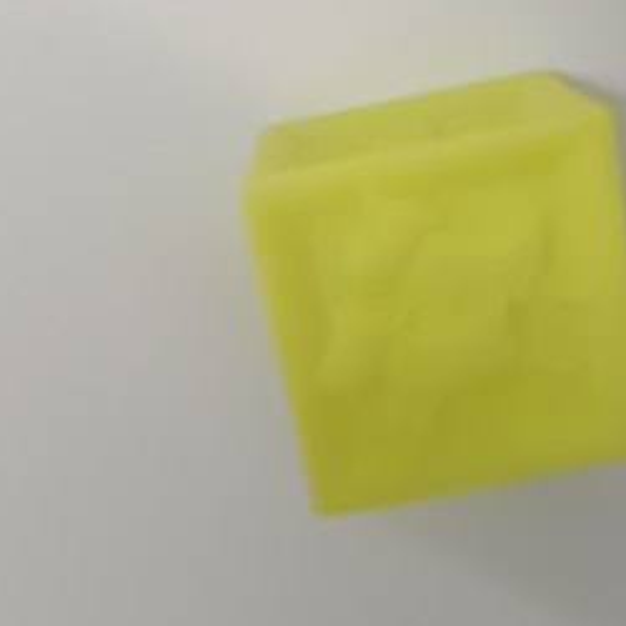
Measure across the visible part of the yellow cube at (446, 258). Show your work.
Actual size ≈ 6.6 cm
Opposite edges: (415, 99), (492, 484)
Size in the image = √((492 − 415)² + (484 − 99)²) = 393 px
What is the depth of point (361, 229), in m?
0.18
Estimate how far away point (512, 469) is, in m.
0.19
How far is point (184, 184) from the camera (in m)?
0.23
